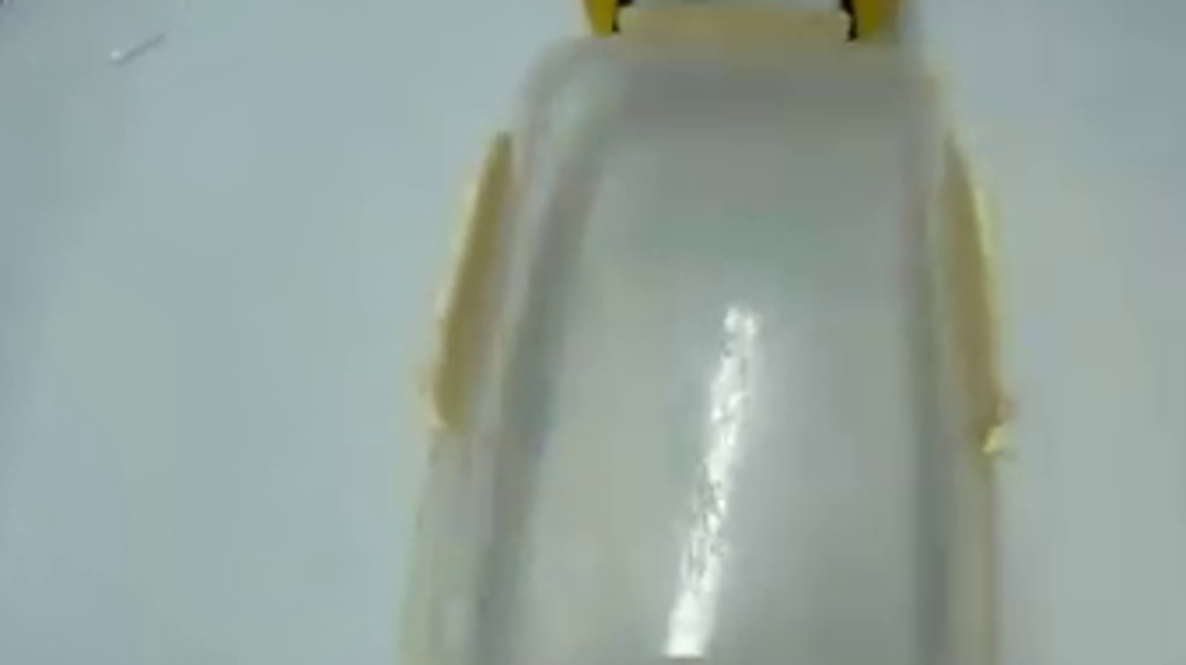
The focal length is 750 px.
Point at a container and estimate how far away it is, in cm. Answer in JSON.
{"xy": [704, 561], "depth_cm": 16.5}
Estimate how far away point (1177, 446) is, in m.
0.16
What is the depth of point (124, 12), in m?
0.34
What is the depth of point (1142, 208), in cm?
18.8
